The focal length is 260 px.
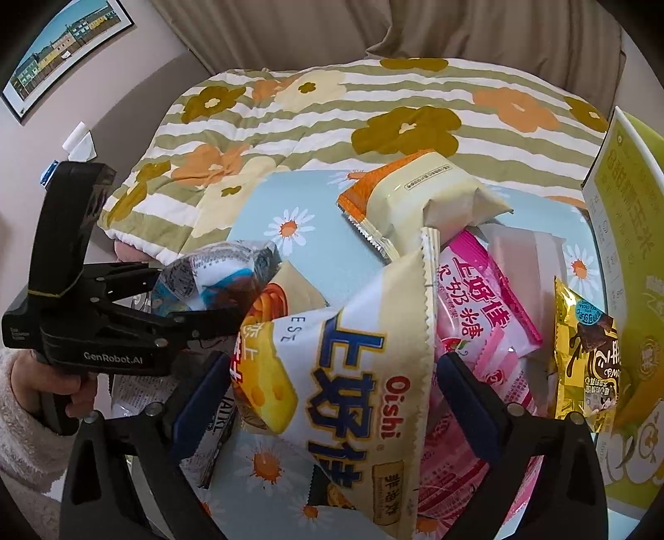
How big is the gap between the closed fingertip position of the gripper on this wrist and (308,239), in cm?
13.3

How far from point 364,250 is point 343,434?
0.16 meters

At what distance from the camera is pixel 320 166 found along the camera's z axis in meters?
0.52

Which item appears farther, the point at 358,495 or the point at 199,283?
the point at 199,283

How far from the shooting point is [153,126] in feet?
2.63

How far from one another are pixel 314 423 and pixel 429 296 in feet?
0.19

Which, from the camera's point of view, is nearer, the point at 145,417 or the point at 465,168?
the point at 145,417

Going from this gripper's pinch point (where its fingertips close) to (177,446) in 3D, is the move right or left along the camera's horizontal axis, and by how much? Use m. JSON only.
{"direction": "left", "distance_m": 0.047}

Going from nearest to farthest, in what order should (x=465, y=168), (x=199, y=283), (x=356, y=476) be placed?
(x=356, y=476) < (x=199, y=283) < (x=465, y=168)

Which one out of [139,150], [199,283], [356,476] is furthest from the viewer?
[139,150]

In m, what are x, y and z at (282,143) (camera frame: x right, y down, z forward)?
(-0.146, -0.394, 0.644)

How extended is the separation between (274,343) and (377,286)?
1.55 inches

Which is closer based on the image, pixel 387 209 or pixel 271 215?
pixel 387 209

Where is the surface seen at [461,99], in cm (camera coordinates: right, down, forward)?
(38.4, -54.6, 54.9)

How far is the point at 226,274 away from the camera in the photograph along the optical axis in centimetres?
13.7

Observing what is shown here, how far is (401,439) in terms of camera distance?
2.90 inches

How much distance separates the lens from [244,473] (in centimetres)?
15.9

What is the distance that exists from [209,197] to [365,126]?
442mm

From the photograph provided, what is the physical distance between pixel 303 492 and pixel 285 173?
34.4 cm

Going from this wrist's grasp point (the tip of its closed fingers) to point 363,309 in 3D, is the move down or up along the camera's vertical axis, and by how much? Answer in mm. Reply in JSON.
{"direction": "up", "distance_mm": 28}

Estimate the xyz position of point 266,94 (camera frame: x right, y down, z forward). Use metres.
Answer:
(-0.287, -0.796, 0.846)

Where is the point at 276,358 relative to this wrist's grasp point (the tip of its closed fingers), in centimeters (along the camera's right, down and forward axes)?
(-2.1, -1.0, -4.6)

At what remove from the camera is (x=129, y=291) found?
0.15 m

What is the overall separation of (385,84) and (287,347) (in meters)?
0.93

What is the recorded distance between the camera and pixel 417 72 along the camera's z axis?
658mm

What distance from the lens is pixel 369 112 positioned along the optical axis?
2.001 feet

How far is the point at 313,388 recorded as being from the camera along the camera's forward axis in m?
0.08
